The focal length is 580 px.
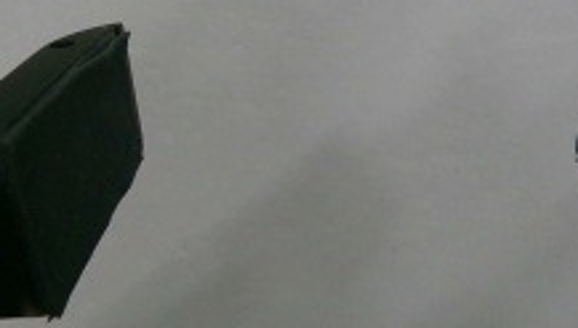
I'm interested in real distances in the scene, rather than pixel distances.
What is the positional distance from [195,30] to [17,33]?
0.052 meters

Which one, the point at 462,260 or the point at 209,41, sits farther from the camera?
the point at 209,41

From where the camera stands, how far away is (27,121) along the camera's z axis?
73 millimetres

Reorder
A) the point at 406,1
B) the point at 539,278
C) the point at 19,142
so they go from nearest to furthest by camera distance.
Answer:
1. the point at 19,142
2. the point at 539,278
3. the point at 406,1

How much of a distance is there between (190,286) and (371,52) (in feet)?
0.246

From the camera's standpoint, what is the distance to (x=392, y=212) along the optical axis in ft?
0.457

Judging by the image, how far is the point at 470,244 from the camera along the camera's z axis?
0.443 ft

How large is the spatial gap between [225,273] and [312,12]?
7.3cm

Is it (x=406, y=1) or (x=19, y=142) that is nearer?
(x=19, y=142)

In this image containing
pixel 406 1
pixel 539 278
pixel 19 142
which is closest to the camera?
pixel 19 142

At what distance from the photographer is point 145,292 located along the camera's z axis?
0.140 m

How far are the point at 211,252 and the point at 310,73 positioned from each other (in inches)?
2.05

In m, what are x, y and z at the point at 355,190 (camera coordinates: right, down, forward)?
(0.016, 0.006, 0.142)

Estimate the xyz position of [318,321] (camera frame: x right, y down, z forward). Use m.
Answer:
(0.007, 0.035, 0.134)

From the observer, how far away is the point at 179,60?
158mm

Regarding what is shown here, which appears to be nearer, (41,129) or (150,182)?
(41,129)

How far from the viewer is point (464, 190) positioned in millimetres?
139

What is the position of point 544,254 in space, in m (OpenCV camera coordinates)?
(0.059, 0.021, 0.132)

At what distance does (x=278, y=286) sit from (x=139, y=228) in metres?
0.037

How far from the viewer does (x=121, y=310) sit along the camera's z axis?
140 millimetres

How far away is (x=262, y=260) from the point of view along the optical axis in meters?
0.139

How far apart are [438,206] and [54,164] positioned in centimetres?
9.0

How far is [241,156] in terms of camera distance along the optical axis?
148 mm
